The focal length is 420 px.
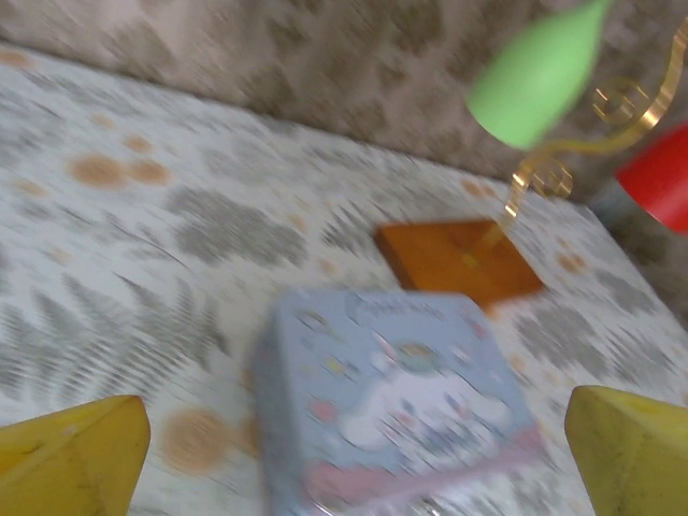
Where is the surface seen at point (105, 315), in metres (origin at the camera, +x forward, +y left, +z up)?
(0.279, 0.162, -0.038)

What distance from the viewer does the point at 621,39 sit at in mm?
565

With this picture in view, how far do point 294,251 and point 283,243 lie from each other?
0.48 inches

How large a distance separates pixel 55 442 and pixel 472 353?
0.273 metres

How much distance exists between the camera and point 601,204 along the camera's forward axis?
32.74 inches

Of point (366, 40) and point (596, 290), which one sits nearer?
point (366, 40)

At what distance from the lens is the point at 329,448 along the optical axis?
21.1cm

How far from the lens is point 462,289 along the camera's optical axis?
446mm

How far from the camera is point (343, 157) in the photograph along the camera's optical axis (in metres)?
0.538

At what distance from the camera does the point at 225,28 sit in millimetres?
444

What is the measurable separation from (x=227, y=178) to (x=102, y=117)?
12.7cm

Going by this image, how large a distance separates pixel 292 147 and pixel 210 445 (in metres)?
0.350

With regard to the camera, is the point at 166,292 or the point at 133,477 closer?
the point at 133,477

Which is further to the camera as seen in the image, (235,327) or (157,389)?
(235,327)

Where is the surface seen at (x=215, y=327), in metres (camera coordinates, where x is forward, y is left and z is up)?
(0.309, 0.098, -0.051)

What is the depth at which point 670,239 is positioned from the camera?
0.749m

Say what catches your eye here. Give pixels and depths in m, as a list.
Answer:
- tin (392, 398): 0.248 m

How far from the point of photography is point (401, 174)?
575mm
